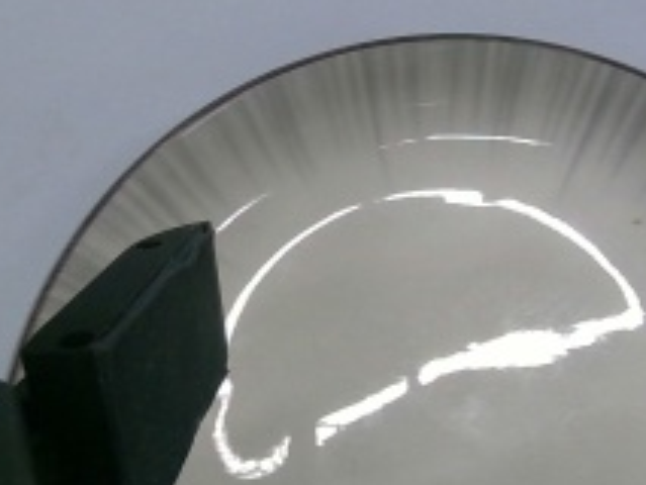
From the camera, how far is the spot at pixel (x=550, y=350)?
The camera is 15 centimetres from the spot at pixel (x=550, y=350).
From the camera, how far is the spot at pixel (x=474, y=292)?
The camera is 16 centimetres from the spot at pixel (x=474, y=292).
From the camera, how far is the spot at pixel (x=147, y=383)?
The camera is 8 centimetres from the spot at pixel (x=147, y=383).
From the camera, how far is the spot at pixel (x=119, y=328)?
The camera is 8 centimetres from the spot at pixel (x=119, y=328).
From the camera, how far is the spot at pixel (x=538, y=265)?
The camera is 16 centimetres from the spot at pixel (x=538, y=265).
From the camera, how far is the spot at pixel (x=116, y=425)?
The camera is 8 centimetres from the spot at pixel (x=116, y=425).
